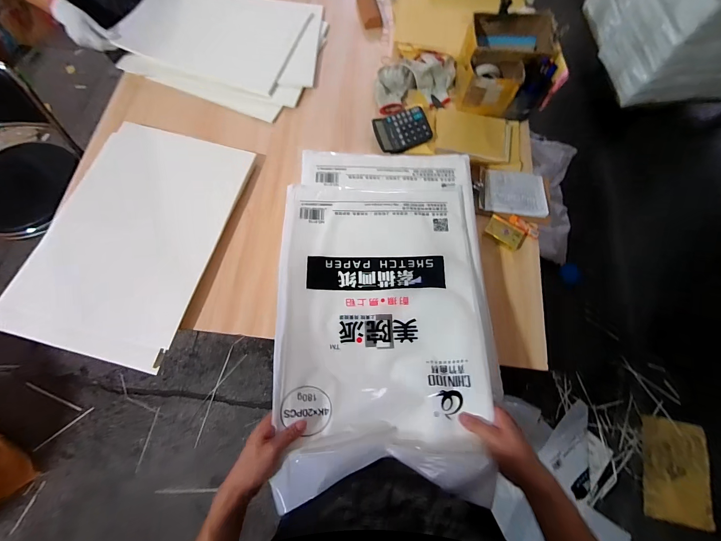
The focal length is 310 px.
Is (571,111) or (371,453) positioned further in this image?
(571,111)

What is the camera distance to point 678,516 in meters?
1.31

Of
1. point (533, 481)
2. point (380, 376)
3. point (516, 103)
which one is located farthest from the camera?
point (516, 103)

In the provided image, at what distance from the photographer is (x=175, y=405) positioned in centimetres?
139.6

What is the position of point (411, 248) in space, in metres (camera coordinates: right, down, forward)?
(0.110, -0.046, 0.668)

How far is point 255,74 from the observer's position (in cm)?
91.6

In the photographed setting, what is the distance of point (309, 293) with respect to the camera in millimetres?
616

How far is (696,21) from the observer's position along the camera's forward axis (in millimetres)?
1351

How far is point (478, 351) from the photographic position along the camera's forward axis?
563mm

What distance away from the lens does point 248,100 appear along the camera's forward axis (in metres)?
0.89

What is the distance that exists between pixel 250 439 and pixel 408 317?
342mm

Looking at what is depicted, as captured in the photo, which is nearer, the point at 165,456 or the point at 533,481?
the point at 533,481

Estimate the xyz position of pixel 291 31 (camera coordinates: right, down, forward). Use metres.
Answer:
(-0.216, -0.751, 0.978)

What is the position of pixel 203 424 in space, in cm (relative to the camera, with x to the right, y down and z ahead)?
(-68.7, 67.3, 136.2)

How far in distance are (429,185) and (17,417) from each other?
6.172ft

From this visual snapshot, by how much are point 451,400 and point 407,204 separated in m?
0.41

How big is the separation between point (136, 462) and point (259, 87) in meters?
1.59

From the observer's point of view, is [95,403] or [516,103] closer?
[516,103]

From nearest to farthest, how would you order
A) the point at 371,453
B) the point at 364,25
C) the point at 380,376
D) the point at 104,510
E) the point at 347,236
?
the point at 371,453 < the point at 380,376 < the point at 347,236 < the point at 364,25 < the point at 104,510

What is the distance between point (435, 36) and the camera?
1.01 metres

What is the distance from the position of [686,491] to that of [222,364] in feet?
6.87

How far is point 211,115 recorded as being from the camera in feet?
2.90

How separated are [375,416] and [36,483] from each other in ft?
5.35
